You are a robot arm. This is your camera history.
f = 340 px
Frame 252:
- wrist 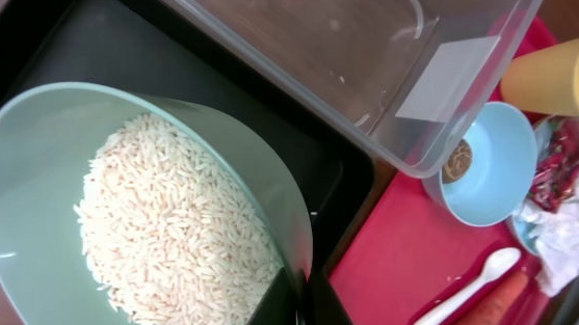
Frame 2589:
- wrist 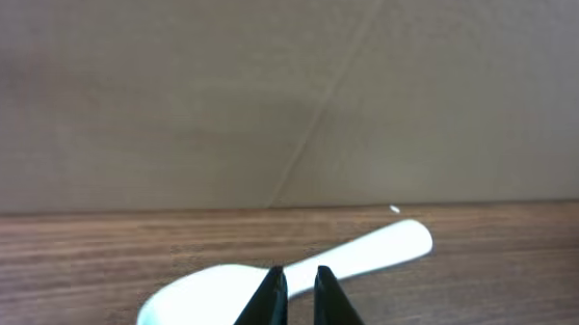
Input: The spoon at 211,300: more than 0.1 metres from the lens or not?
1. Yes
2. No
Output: 1.
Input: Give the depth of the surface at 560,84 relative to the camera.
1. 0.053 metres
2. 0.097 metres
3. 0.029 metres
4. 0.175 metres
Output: 4.
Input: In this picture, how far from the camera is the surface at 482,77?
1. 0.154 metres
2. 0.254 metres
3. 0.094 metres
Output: 1.
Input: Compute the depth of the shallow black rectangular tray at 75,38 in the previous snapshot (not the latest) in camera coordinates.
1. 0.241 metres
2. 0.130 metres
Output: 1.
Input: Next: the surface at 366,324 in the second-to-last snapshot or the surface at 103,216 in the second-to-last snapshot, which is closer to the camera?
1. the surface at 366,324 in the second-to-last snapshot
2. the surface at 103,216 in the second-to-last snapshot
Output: 2.
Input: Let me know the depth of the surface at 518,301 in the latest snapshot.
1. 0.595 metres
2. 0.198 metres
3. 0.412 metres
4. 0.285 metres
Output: 2.
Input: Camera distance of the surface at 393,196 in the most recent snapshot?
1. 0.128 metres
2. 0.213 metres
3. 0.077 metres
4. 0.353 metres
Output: 2.
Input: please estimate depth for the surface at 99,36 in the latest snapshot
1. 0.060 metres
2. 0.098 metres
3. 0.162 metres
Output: 2.
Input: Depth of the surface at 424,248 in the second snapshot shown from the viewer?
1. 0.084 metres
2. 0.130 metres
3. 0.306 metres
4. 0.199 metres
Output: 4.
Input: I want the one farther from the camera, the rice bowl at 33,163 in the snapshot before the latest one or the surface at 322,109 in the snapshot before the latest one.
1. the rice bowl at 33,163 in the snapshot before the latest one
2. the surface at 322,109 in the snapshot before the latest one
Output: 2.
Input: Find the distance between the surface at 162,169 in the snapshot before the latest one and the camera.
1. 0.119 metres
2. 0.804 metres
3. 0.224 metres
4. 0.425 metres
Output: 1.
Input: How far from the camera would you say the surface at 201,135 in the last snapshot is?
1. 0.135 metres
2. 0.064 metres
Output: 1.
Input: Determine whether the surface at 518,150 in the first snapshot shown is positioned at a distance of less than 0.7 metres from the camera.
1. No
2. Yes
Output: 2.
